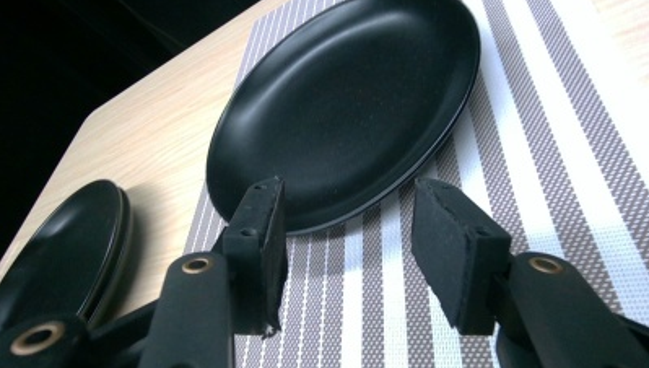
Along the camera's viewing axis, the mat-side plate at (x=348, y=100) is 26.8 cm out.
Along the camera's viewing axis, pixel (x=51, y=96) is 137.4 cm out.
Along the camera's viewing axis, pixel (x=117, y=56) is 155.0 cm out.
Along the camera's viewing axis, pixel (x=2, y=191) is 120.9 cm out.
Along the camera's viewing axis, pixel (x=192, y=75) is 48.2 cm out.
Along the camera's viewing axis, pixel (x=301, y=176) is 25.2 cm out.
